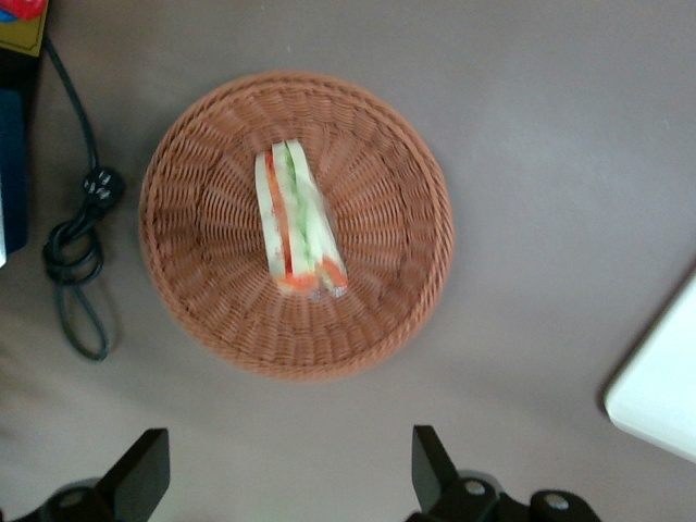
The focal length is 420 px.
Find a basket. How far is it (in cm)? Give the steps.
Position in the image: (186, 262)
Opposite edges: (280, 71), (311, 378)
Size in the image = √((311 - 280)² + (378 - 71)²) = 309 px
True size ≈ 29.2 cm
Distance from the camera = focal length × true size / size in the image = 420 × 29.2 / 309 = 39.7 cm
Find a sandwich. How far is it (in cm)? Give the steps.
Position in the image: (296, 221)
Opposite edges: (263, 233), (325, 213)
Size in the image = √((325 - 263)² + (233 - 213)²) = 65 px
True size ≈ 5.4 cm
Distance from the camera = focal length × true size / size in the image = 420 × 5.4 / 65 = 34.9 cm
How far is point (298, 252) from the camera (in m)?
0.33
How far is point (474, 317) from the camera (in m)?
0.47
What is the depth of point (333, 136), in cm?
40.9
